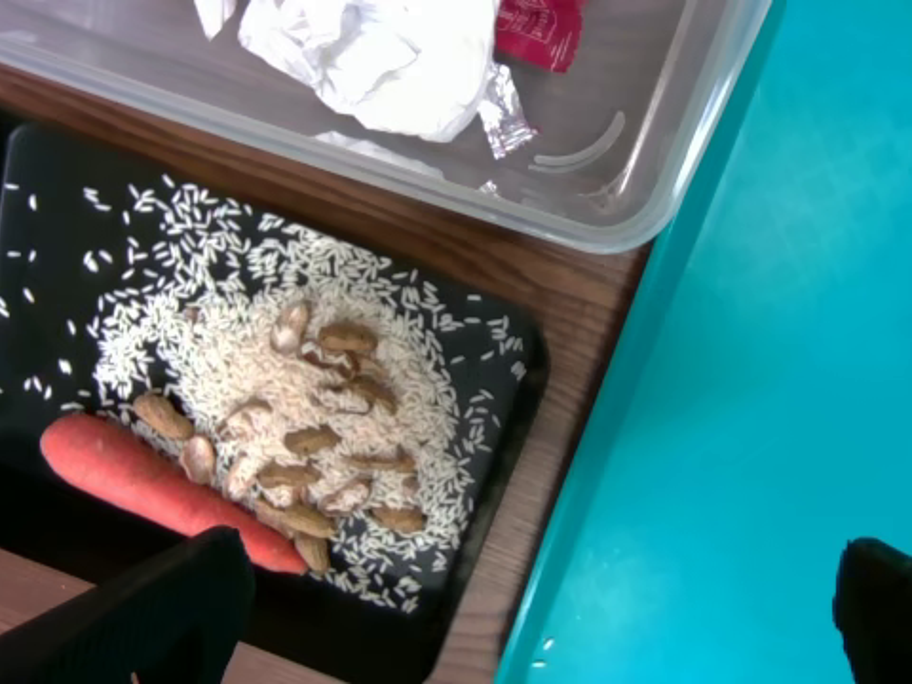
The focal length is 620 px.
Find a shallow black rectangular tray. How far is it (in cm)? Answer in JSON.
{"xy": [363, 643], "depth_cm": 29.4}
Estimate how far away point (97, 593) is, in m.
0.07
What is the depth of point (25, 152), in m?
0.27
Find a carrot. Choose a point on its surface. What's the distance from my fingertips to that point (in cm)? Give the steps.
Where the fingertips would meet: at (540, 562), depth ≈ 9.5 cm
Carrot: at (97, 456), depth ≈ 27.8 cm
Forward = object depth - fingertip depth = 27.8 - 9.5 = 18.3 cm
Right of the fingertips ≈ -20.3 cm
Down from the fingertips ≈ 1.8 cm
Straight-line distance = √(forward² + right² + down²) = √(18.3² + (-20.3)² + 1.8²) = 27.4 cm
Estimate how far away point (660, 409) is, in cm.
27.1
